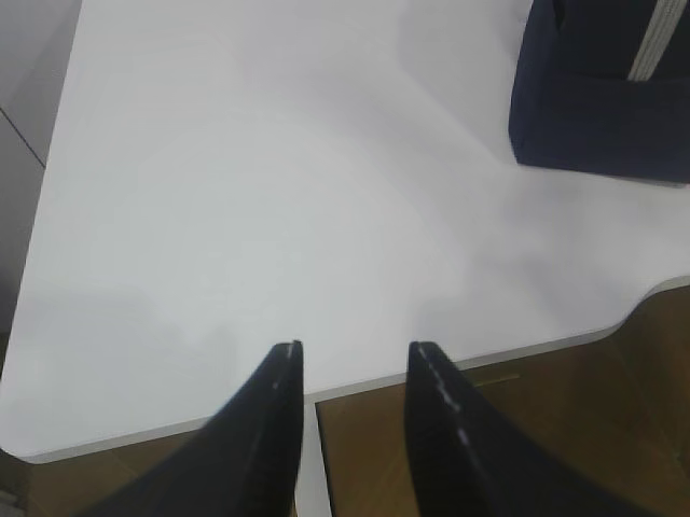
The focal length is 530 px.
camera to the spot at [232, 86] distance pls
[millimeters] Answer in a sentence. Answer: The distance between the lens and the spot at [232, 86] is 527 mm.
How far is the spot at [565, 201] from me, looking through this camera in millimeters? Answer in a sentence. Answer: Relative to the camera, the spot at [565, 201] sits at a depth of 406 mm.
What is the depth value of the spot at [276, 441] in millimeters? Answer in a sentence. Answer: From the viewpoint of this photo, the spot at [276, 441] is 84 mm away.
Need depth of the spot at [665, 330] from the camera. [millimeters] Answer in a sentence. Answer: The camera's distance to the spot at [665, 330] comes out to 1116 mm.
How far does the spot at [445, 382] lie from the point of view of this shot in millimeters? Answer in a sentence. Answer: From where the picture was taken, the spot at [445, 382] is about 96 mm away.
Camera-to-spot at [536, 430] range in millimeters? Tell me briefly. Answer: The depth of the spot at [536, 430] is 1043 mm.
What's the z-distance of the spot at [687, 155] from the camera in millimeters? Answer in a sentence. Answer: Seen from the camera, the spot at [687, 155] lies at a depth of 379 mm.
